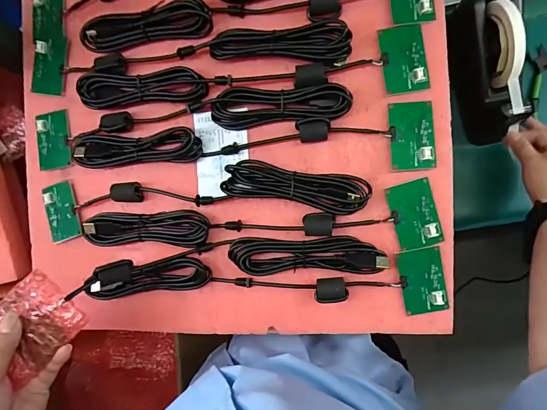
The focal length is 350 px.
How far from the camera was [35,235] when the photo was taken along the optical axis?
456mm

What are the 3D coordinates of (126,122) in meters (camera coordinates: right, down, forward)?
(-0.167, -0.094, 0.416)

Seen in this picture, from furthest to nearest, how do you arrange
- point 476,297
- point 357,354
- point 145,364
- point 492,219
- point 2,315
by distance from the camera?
point 476,297, point 145,364, point 492,219, point 357,354, point 2,315

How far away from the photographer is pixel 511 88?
44.7 cm

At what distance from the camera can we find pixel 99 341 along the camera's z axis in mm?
758

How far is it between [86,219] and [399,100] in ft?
1.230

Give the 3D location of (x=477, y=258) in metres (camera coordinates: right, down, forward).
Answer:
(0.660, 0.173, 1.093)

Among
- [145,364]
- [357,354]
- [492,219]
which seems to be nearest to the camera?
[357,354]

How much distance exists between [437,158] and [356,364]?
24.6 centimetres

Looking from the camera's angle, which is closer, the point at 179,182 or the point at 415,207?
the point at 415,207

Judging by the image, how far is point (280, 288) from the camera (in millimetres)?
385

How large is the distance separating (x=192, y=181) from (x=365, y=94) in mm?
210

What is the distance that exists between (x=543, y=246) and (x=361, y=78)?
0.938 ft

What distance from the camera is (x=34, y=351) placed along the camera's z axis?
1.071ft

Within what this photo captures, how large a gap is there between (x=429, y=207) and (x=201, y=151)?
0.252m

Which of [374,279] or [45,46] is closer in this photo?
[374,279]

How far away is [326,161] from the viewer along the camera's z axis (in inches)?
14.67

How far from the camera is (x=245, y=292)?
0.390 m

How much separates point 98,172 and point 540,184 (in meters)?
0.538

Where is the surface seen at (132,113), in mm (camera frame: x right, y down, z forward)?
(-161, -104, 416)

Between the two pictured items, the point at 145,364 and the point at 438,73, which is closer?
the point at 438,73

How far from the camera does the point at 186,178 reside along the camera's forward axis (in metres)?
0.403

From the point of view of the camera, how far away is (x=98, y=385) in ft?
2.431
